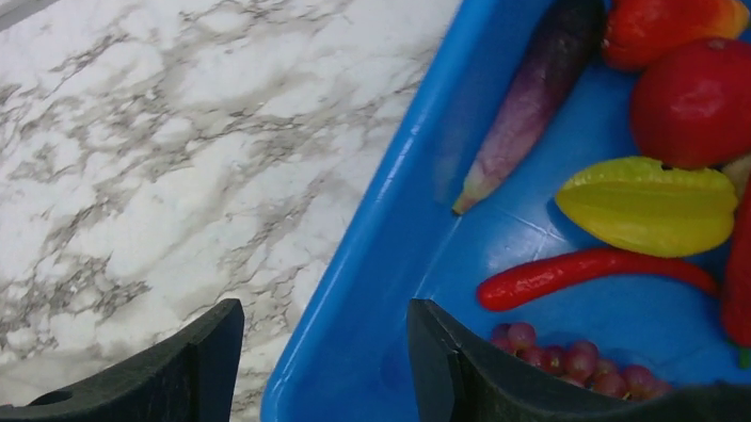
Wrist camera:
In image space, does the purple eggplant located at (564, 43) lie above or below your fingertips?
Above

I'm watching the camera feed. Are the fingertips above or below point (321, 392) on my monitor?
Above

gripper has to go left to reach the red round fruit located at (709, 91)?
No

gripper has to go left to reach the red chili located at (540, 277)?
No

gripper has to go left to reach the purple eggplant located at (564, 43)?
No

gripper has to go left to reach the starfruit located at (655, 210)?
No

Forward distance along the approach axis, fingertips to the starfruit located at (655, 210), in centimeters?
~11.1 centimeters

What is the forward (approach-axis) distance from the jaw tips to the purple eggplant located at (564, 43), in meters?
~0.210 meters

